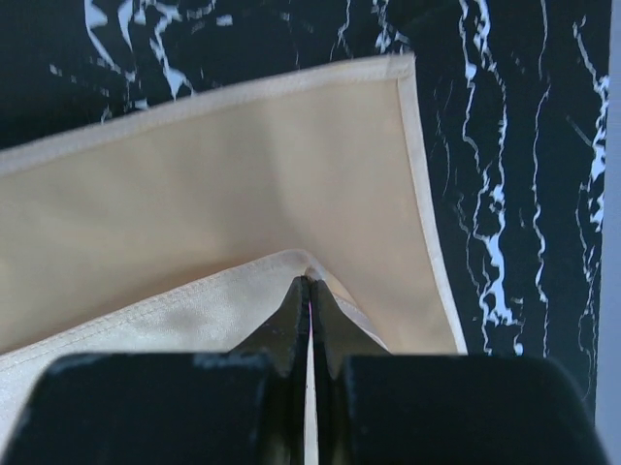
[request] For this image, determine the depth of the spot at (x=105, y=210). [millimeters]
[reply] About 142 millimeters.
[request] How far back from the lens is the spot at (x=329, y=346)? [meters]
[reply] About 0.081 meters.
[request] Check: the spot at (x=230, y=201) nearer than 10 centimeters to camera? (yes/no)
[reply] No.
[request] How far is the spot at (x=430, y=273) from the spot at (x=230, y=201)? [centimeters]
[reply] About 11.5 centimeters.
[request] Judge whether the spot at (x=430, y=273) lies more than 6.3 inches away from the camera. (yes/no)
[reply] Yes.
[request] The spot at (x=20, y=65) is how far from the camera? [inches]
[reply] About 5.0 inches.
